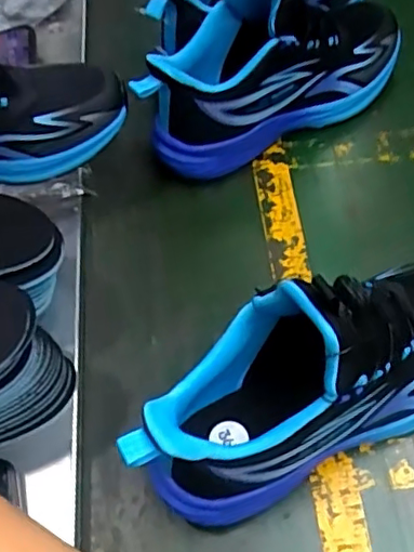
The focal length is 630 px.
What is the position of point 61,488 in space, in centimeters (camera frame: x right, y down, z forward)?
(-10.3, 15.0, 44.9)

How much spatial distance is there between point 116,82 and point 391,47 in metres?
0.280

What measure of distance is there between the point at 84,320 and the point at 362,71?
14.02 inches

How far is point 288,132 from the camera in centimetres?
61.7

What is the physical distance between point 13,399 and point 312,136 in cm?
37.6

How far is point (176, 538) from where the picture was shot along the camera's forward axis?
0.436 meters

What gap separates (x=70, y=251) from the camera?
1.804 ft

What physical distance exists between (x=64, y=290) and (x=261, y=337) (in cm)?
19.2

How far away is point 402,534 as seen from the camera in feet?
1.392

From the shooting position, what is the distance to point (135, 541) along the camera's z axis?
1.440 feet

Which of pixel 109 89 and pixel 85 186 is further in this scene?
pixel 85 186

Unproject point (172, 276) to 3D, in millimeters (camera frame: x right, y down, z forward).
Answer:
(-30, 0, 543)

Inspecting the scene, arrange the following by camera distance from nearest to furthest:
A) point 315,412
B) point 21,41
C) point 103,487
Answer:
1. point 315,412
2. point 103,487
3. point 21,41

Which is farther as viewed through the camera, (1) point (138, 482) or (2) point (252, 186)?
(2) point (252, 186)

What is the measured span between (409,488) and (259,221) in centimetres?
25.4

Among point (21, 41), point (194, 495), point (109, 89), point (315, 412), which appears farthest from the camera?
point (21, 41)

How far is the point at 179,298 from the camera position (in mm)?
531

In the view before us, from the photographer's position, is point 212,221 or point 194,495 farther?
point 212,221

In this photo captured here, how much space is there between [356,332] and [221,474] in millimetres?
117

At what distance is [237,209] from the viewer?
1.915ft

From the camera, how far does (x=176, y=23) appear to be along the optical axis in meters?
0.604

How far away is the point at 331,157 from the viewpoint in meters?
0.620

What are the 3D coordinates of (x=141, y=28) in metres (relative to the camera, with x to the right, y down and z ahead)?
(-0.080, -0.301, 0.770)
